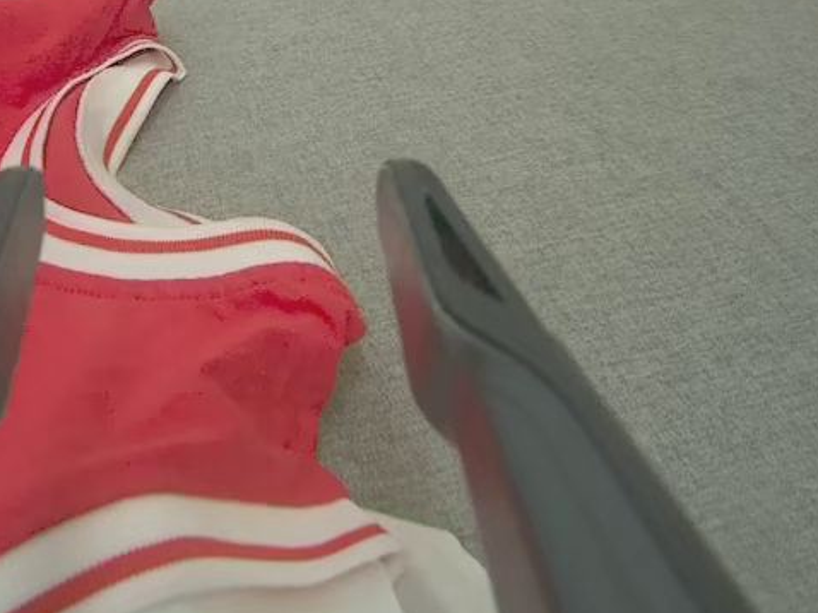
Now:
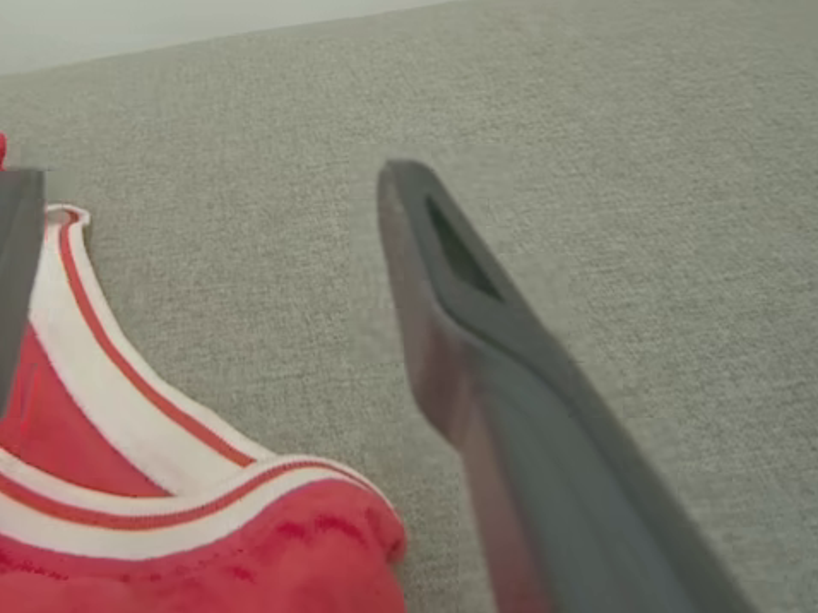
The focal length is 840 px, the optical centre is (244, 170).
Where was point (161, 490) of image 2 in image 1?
out of view
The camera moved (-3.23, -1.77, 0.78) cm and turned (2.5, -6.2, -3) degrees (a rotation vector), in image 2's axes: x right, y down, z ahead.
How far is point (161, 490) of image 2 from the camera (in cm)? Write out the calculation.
In image 1: out of view, so can't triangulate
Depth ≈ 19.4 cm
